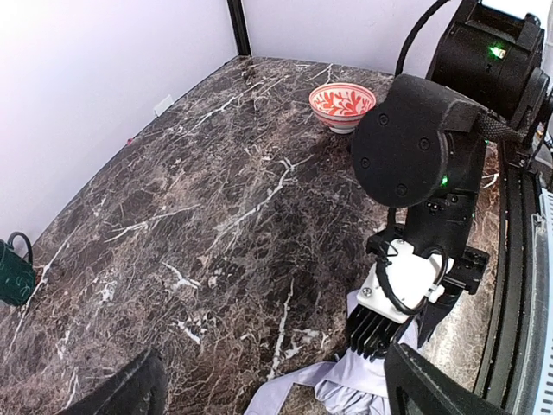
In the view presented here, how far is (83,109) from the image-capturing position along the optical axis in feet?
1.625

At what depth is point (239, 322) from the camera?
1.038 feet

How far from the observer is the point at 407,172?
14.1cm

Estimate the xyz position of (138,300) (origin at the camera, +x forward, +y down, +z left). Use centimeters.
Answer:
(34.9, 11.9, 17.0)

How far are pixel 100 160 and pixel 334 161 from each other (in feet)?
1.597

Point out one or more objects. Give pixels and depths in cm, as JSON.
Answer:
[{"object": "fabric", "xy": [363, 385], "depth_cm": 20.1}, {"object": "red-patterned bowl", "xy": [343, 105], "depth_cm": 51.4}]

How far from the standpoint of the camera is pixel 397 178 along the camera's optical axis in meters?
0.146

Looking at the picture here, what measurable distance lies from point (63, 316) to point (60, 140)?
336 mm

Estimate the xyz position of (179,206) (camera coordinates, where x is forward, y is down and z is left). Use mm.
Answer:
(445, -4, 139)

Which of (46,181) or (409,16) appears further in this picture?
(409,16)

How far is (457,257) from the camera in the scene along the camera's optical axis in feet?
0.654

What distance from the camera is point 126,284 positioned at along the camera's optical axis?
1.203 ft

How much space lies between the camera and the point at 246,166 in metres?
0.477

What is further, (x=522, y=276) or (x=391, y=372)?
(x=522, y=276)

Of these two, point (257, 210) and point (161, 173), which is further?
point (161, 173)

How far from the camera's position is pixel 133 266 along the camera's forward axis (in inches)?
15.15

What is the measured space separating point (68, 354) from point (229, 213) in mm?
310

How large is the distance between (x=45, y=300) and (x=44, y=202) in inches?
8.37
